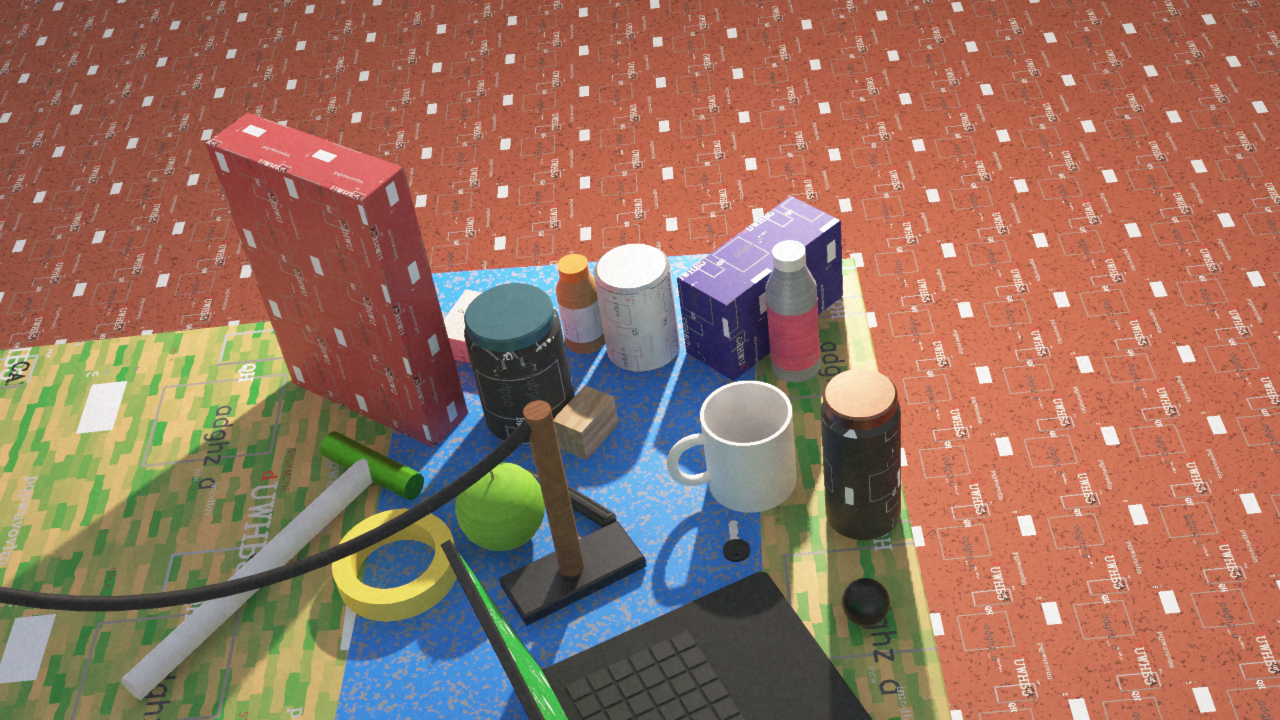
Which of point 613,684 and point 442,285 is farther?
point 442,285

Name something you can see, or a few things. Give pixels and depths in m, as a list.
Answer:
- ball (865,602): 1.270 m
- box (342,274): 1.400 m

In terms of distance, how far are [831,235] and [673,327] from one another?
0.588 feet

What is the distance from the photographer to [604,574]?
4.422ft

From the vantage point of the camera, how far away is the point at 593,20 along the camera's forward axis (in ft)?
11.316

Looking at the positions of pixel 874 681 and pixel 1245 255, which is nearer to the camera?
pixel 874 681

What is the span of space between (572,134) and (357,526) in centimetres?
182.9

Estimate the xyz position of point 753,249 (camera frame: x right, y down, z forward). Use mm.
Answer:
(110, -107, 1516)

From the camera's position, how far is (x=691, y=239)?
2.843m

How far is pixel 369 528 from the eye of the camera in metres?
1.406

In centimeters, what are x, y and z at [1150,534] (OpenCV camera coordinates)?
(72.8, 24.9, 223.0)

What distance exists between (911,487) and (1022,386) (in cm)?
27.9

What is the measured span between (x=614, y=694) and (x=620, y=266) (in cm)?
43.4

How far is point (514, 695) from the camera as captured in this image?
50.56 inches

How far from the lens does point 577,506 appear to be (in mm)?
1414

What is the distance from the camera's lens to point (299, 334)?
152.2 centimetres

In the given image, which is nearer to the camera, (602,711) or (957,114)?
(602,711)

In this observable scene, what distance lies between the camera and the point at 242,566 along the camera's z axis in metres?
1.423
